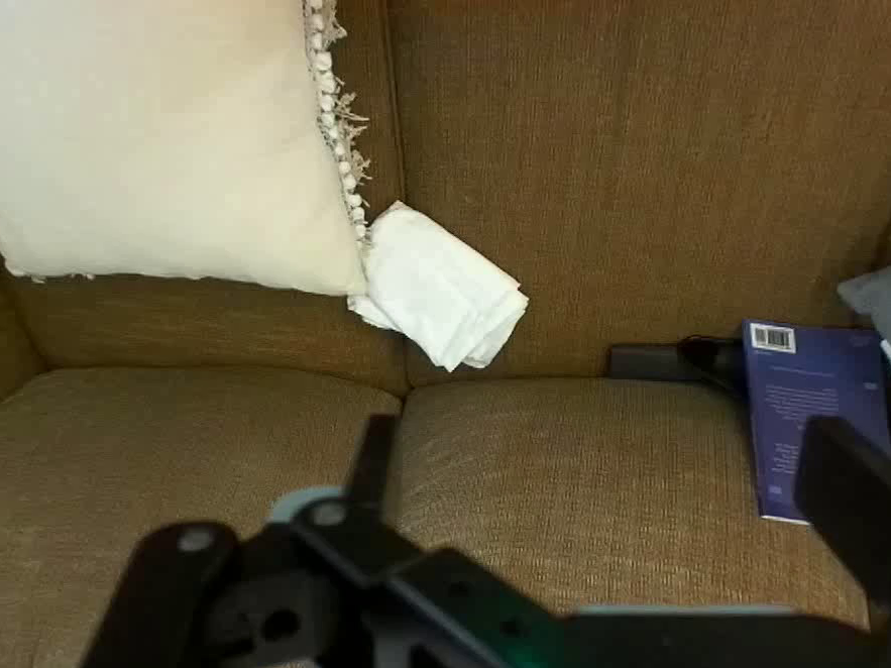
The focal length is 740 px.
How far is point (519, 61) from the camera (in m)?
0.738
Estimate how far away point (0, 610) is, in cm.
70.6
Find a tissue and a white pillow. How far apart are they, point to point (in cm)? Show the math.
Tissue: at (445, 288), depth ≈ 85.6 cm
White pillow: at (149, 130), depth ≈ 71.3 cm
Offset across the image ≈ 31.4 cm
Depth offset = 85.6 − 71.3 = 14.3 cm
Straight-line distance = √(offset across the image² + depth offset²) = √(31.4² + 14.3²) = 34.5 cm
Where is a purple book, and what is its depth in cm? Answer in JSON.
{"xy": [799, 384], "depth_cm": 76.4}
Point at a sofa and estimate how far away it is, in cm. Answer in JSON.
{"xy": [663, 183], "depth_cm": 77.1}
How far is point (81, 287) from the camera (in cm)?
97.9
